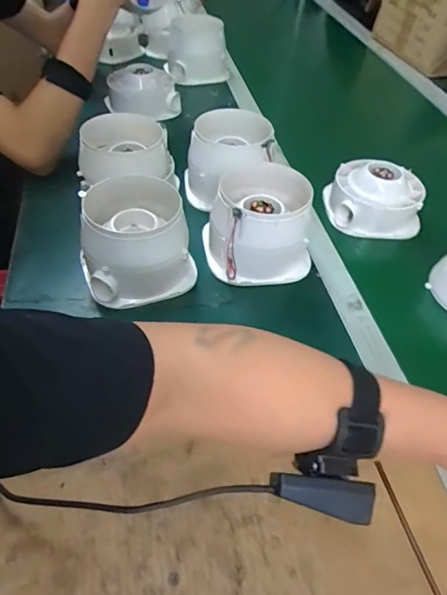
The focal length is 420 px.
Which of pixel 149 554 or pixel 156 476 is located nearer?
pixel 149 554

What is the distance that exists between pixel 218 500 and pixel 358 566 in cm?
11.7

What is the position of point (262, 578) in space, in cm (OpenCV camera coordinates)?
(3.0, 21.7, 32.1)

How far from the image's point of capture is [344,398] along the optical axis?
0.934 ft

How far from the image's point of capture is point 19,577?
0.309m

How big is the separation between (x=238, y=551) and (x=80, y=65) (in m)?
0.692

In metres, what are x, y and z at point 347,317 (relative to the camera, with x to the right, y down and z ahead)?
(0.147, 0.024, 0.513)

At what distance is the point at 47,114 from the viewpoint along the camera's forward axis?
637 mm

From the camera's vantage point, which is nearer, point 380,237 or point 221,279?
point 221,279

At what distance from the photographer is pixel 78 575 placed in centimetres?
30.7

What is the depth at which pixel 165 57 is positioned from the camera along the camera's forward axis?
102.6cm

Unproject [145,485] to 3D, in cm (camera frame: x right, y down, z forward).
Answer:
(-6.9, 16.6, 36.5)

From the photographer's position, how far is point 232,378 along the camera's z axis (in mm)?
268

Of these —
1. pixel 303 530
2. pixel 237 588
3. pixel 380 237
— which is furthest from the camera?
pixel 380 237

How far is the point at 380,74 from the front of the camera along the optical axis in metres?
1.230

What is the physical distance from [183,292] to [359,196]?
0.977 feet

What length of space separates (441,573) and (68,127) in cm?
71.2

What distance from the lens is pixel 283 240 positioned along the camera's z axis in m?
0.515

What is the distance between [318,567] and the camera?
0.327 m

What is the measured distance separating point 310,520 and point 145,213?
370mm

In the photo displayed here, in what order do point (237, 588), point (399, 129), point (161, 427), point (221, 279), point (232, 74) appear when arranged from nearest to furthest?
1. point (161, 427)
2. point (237, 588)
3. point (221, 279)
4. point (232, 74)
5. point (399, 129)

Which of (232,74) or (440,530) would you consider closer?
(440,530)

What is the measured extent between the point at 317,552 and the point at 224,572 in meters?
0.077
